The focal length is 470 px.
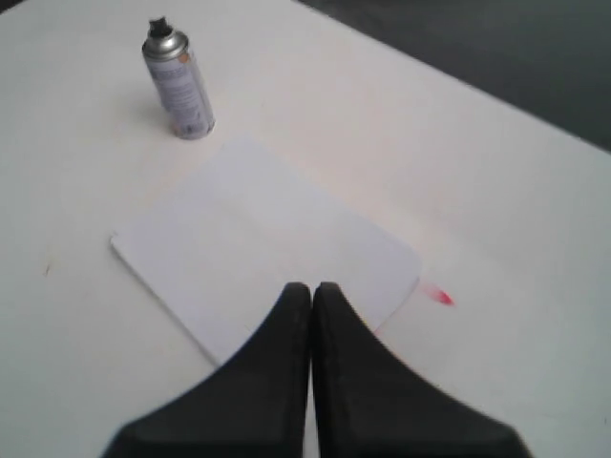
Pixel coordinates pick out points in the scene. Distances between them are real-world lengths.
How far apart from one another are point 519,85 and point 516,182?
1.401 feet

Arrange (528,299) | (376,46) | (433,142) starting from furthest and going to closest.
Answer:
1. (376,46)
2. (433,142)
3. (528,299)

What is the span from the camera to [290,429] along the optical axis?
0.055 m

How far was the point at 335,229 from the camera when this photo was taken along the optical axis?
1.858 ft

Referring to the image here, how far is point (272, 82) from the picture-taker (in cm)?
73.6

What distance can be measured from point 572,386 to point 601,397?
2.6 centimetres

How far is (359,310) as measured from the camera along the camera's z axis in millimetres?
504

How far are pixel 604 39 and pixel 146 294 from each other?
79.8 cm

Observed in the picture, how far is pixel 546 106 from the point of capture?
0.918m

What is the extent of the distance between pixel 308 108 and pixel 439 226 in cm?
26.6

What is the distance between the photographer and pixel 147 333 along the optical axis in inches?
20.15

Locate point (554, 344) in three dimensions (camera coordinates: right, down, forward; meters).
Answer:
(0.248, 0.134, 0.471)

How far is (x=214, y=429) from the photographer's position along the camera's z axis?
55 mm

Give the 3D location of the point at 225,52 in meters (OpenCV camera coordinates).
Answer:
(-0.132, -0.264, 0.790)

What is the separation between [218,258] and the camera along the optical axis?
0.557 meters

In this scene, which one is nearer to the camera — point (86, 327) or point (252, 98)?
point (86, 327)

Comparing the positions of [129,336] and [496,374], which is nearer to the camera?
[496,374]
